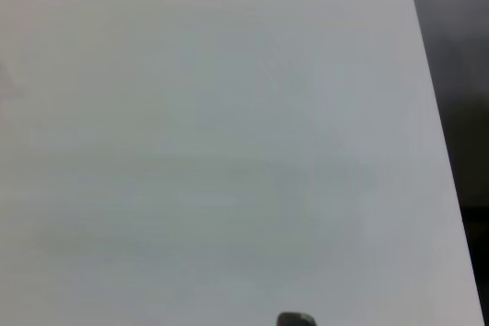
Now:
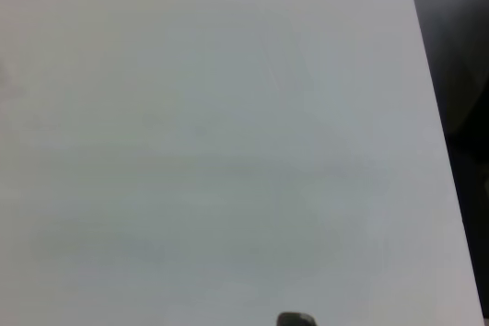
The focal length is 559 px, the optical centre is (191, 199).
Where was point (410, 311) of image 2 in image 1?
[409, 311]
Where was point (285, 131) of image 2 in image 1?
[285, 131]
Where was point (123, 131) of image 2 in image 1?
[123, 131]
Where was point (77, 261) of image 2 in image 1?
[77, 262]
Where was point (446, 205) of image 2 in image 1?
[444, 206]
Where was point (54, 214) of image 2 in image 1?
[54, 214]
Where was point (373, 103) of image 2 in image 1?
[372, 104]
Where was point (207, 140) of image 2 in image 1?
[207, 140]
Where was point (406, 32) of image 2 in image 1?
[405, 33]
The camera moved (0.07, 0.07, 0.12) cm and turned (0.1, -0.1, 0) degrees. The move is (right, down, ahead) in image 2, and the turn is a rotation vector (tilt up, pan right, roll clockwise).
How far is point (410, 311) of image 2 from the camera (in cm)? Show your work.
Match in image 1: (409, 311)
Lens distortion: small
With the camera's turn undone = (409, 311) rotated by (-0.1, 0.1, 0) degrees = (410, 312)
Parallax in y = 312 − 311 = 1 px, too small to triangulate
Estimated depth ≈ 47.4 cm
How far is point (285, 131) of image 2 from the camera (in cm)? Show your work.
Match in image 1: (285, 131)
Lens distortion: small
With the camera's turn undone = (285, 131) rotated by (-0.1, 0.1, 0) degrees = (286, 132)
Parallax in x = 286 − 285 = 1 px, too small to triangulate
Estimated depth ≈ 56.2 cm
